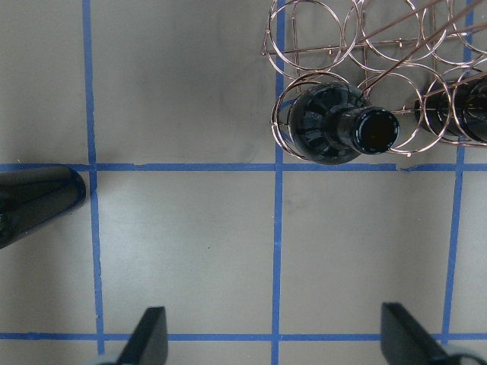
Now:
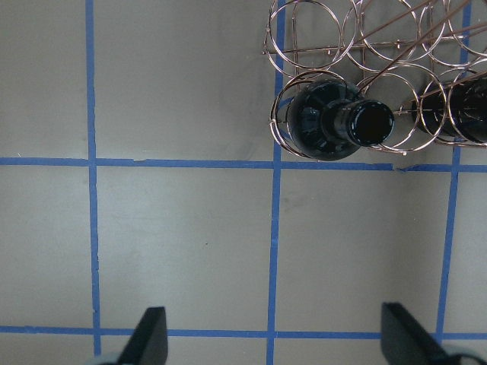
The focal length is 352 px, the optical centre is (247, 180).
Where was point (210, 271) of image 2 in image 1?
[213, 275]
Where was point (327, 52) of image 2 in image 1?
[328, 52]
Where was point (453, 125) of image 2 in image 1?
[458, 125]
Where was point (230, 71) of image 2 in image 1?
[230, 73]
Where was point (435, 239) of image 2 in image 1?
[440, 240]
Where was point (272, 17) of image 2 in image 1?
[272, 17]
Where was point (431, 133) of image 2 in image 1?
[435, 133]
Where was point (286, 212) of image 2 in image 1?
[289, 215]
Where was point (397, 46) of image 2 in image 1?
[399, 44]
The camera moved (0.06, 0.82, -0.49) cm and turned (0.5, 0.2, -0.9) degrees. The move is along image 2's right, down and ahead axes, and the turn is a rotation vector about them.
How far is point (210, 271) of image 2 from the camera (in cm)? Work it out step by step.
Match in image 1: (213, 275)
Lens distortion: small
Corrected for the turn = (213, 275) rotated by (-0.5, -0.2, 0.9) degrees = (210, 278)
Parallax in y = 278 - 271 = 7 px, too small to triangulate
Estimated depth ≈ 48.5 cm
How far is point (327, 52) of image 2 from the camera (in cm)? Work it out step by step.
Match in image 1: (328, 52)
Lens distortion: small
Corrected for the turn = (328, 52) rotated by (-0.5, -0.2, 0.9) degrees = (328, 57)
Parallax in y = 57 - 52 = 5 px, too small to triangulate
Estimated depth ≈ 45.0 cm
